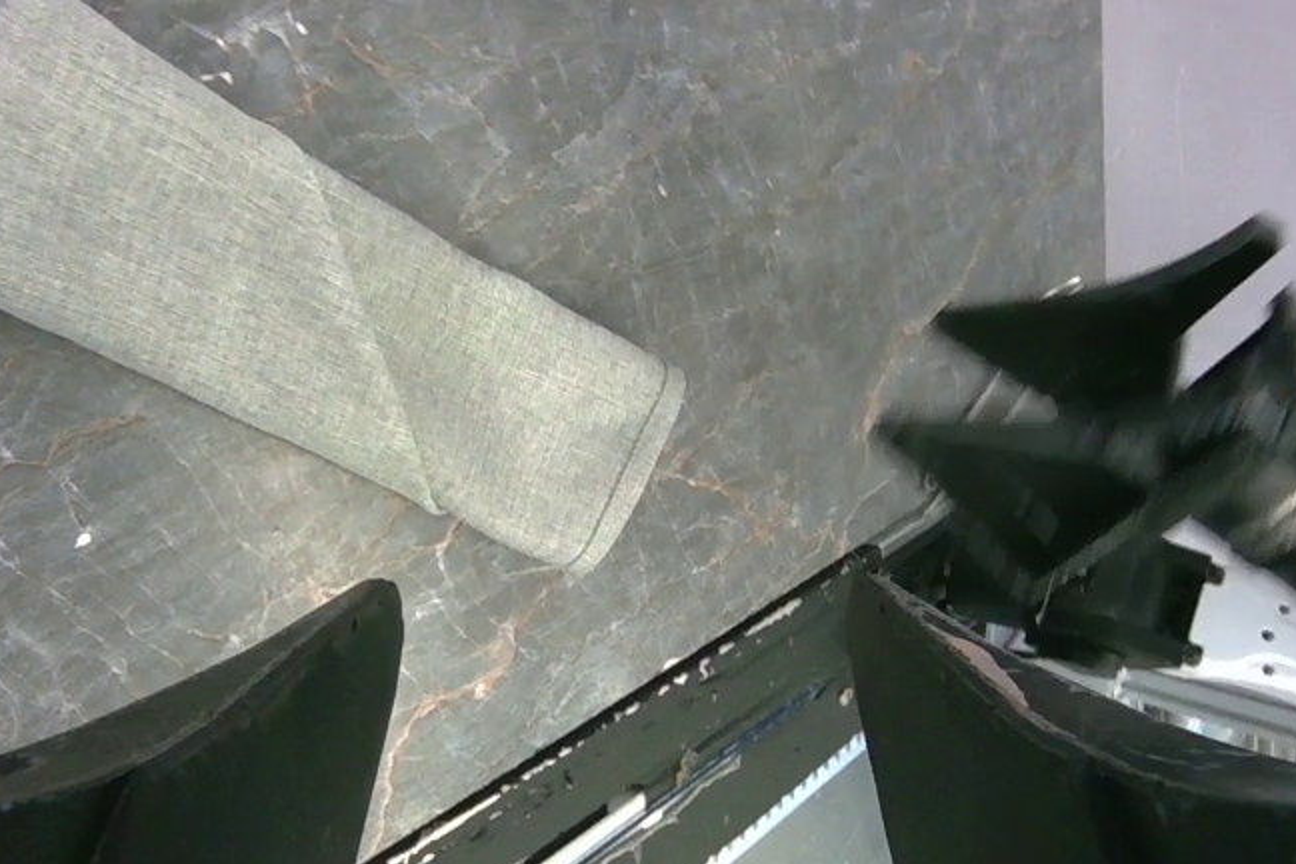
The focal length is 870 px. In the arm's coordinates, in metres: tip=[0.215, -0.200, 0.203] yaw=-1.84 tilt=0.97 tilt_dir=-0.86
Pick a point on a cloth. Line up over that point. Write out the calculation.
Cloth: pixel (121, 211)
Spot straight below the gripper: (269, 483)
Gap right in the image: about -0.044 m
Gap up in the image: about 0.082 m
Image right, in the arm's axes = (cos(yaw), sin(yaw)) = (cos(-1.84), sin(-1.84)) = (-0.266, -0.964)
Image up, in the arm's axes = (-sin(yaw), cos(yaw)) = (0.964, -0.266)
Move = gap right * image right + gap up * image up = -0.044 * (-0.266, -0.964) + 0.082 * (0.964, -0.266) = (0.091, 0.021) m
New position = tip + move = (0.215, -0.200) + (0.091, 0.021) = (0.306, -0.179) m
Length of the move = sqrt(0.091^2 + 0.021^2) = 0.093 m
Lined up to begin with (within 0.02 m)? 0.093 >= 0.02, so no
